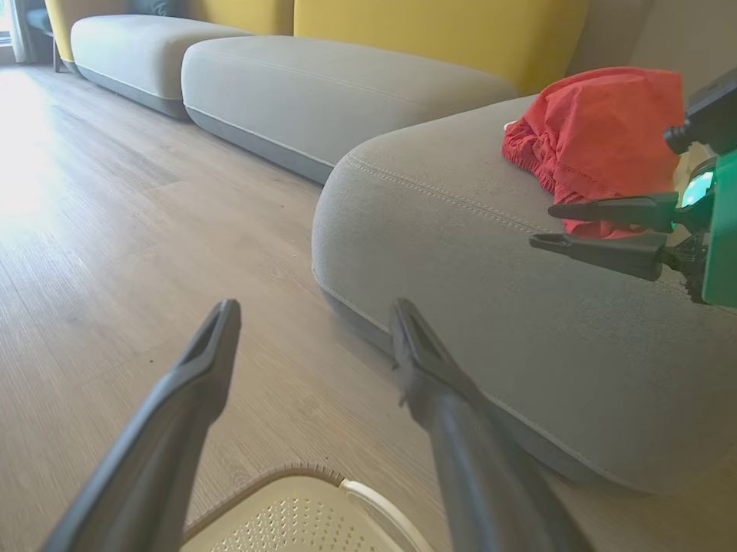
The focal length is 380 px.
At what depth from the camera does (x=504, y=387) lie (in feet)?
1.568

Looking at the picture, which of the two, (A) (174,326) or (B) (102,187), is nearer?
(A) (174,326)

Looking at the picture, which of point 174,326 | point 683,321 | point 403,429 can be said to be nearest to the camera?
point 683,321

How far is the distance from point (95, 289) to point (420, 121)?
2.612ft

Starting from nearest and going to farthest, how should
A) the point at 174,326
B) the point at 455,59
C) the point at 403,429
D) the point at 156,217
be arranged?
the point at 403,429 → the point at 174,326 → the point at 156,217 → the point at 455,59

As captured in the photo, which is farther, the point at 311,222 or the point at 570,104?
the point at 311,222

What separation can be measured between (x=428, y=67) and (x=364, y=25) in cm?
50.7

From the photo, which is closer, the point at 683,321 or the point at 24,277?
the point at 683,321

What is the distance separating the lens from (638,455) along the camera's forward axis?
1.347 feet

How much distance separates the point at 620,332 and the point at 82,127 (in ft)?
6.139

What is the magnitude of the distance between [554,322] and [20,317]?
2.834 feet

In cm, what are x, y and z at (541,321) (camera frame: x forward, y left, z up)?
(41.6, -17.9, -4.8)

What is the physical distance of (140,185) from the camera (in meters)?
1.062

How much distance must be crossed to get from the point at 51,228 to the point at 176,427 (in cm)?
109.1

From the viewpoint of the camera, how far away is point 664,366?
0.365 metres

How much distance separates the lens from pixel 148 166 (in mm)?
1170

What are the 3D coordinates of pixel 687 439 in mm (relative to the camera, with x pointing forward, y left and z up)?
(381, -301, -155)

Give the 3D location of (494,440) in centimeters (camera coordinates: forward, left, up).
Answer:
(7.0, -2.2, -2.9)

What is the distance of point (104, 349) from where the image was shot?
59.8 cm

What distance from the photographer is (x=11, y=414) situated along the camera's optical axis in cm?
48.3

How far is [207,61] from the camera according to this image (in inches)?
48.54

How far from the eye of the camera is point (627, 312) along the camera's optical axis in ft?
1.217

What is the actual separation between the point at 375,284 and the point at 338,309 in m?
0.127
